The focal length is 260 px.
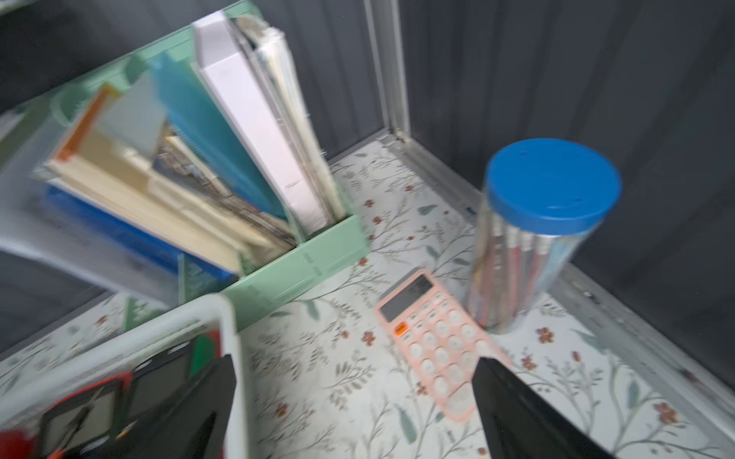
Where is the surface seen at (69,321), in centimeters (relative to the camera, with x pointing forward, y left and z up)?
(48.7, 54.1, -17.1)

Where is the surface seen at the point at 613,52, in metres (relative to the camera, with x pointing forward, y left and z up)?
(0.205, -0.206, 0.128)

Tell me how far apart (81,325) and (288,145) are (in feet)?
1.710

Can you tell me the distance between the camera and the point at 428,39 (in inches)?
15.00

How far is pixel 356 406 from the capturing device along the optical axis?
0.975ft

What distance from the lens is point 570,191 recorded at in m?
0.153

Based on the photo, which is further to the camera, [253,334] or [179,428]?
[253,334]

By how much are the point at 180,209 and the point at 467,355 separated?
36.2cm

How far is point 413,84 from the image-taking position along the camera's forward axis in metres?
0.470

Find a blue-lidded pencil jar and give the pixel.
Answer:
(549,179)

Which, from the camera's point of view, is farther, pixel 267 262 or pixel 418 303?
pixel 267 262

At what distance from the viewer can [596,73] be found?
0.220 metres

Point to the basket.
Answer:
(235,375)

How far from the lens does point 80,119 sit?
0.873 feet

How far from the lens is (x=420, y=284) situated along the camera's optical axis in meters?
0.351

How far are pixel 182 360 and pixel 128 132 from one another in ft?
0.721

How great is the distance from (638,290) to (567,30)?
0.262 m

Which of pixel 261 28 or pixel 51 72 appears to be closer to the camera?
pixel 261 28

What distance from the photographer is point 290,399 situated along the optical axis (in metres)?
0.318

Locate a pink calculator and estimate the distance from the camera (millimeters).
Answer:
[433,341], 307 millimeters
